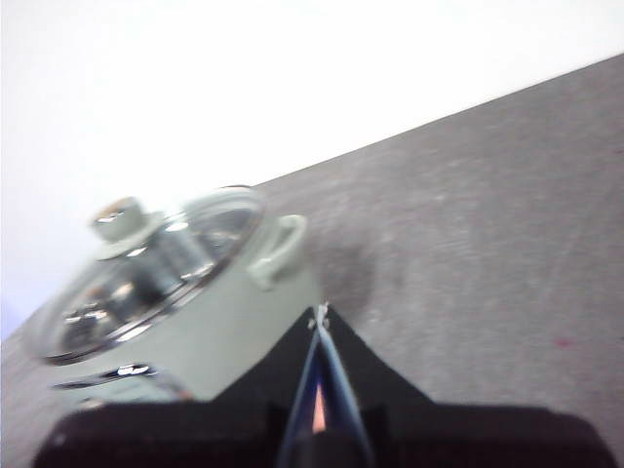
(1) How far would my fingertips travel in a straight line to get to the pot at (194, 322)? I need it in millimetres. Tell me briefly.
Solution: roughly 204 millimetres
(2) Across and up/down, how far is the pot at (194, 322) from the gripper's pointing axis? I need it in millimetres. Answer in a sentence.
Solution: Move 88 millimetres left and 100 millimetres down.
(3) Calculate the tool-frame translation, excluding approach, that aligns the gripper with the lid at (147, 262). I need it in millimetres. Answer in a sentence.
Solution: Shift 157 millimetres left and 99 millimetres down.
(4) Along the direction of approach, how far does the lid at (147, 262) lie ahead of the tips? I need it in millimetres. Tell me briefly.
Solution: 251 millimetres or so.
